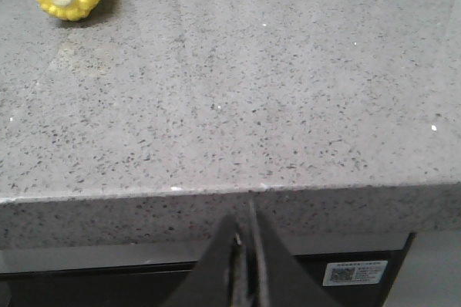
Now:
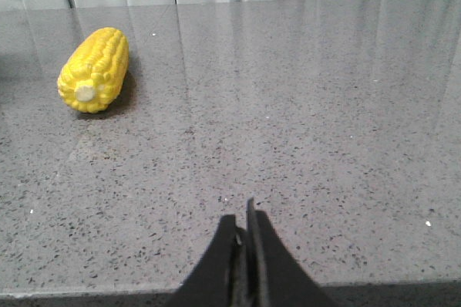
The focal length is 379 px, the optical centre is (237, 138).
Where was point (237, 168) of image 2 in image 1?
[231, 76]
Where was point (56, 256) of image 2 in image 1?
[39, 162]
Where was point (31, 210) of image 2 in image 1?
[11, 119]
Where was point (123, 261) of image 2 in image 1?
[111, 167]
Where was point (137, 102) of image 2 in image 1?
[121, 10]
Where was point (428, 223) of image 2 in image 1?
[433, 127]
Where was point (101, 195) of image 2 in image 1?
[85, 103]
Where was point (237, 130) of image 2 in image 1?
[231, 38]
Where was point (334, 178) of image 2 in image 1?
[336, 85]
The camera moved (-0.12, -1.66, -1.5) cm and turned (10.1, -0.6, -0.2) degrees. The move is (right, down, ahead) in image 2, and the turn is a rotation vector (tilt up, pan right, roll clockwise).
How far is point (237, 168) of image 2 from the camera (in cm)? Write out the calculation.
Match in image 1: (231, 76)
Lens distortion: small
With the camera's turn undone = (231, 76) rotated by (-10.1, 0.6, 0.2) degrees = (235, 143)
Shift in y = 143 - 168 = -25 px
Pixels from centre = 143 - 138 = 5 px
Depth = (focal length * move down - pixels from centre * move ahead) / shift = (379 * (-1.66) - 5 * (-1.5)) / (-25) = (-629.14 - (-7.5)) / (-25) = -621.64 / (-25) = 24.9 cm
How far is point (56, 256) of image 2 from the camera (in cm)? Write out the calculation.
Match in image 1: (39, 162)
Lens distortion: small
With the camera's turn undone = (39, 162) rotated by (-10.1, 0.6, 0.2) degrees = (39, 230)
Shift in y = 230 - 256 = -26 px
Pixels from centre = 230 - 138 = 92 px
Depth = (focal length * move down - pixels from centre * move ahead) / shift = (379 * (-1.66) - 92 * (-1.5)) / (-26) = (-629.14 - (-138)) / (-26) = -491.14 / (-26) = 18.9 cm
